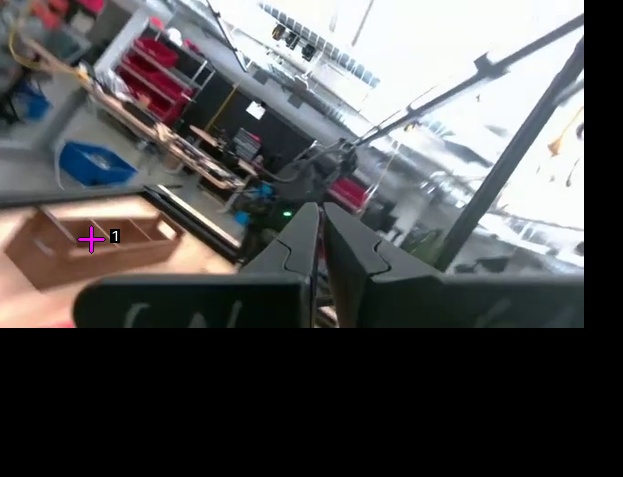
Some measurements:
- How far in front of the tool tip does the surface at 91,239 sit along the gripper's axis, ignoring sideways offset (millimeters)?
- 264mm
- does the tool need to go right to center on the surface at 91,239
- No
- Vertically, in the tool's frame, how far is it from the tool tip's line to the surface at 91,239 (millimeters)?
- 187mm down
